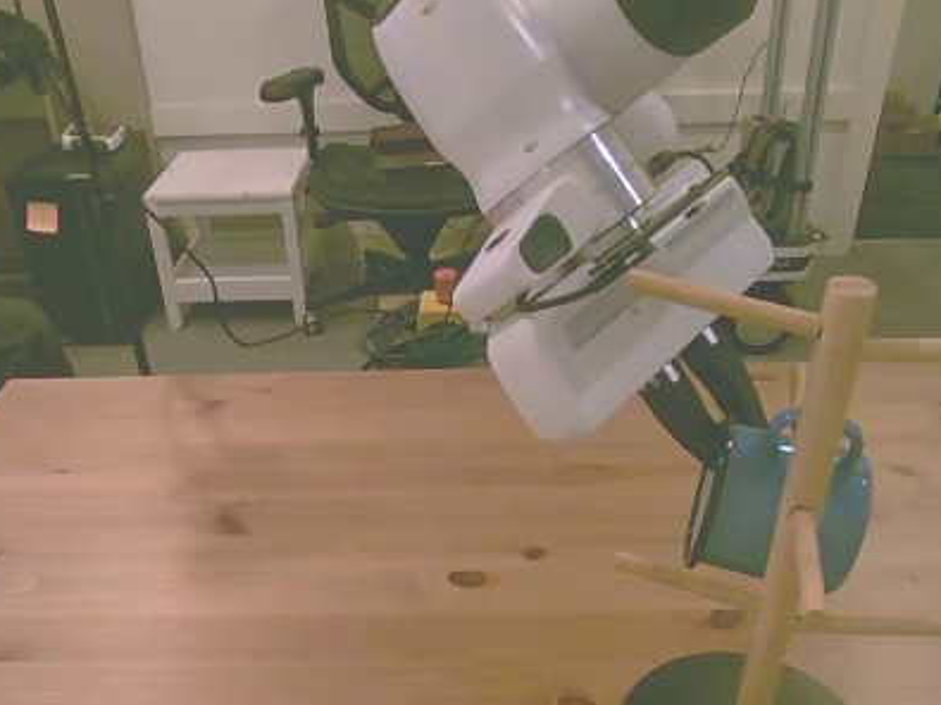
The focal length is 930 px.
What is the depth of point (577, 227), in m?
0.49
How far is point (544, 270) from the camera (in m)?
0.48
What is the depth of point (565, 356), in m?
0.49
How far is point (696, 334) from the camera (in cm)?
53.9
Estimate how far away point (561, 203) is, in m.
0.48
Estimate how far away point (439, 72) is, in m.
0.49
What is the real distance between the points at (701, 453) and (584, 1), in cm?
26.1
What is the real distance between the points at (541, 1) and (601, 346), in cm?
20.5
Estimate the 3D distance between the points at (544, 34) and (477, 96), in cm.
5.1
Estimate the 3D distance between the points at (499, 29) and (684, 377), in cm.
21.3
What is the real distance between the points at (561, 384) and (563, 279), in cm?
5.5
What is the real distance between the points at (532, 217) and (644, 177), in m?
0.07
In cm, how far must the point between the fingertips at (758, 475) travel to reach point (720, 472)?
2.7
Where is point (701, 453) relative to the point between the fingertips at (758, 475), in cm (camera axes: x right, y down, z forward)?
-3.7, -1.3, -1.0
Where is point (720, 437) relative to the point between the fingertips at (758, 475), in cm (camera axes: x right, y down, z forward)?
-2.9, -2.3, -2.0
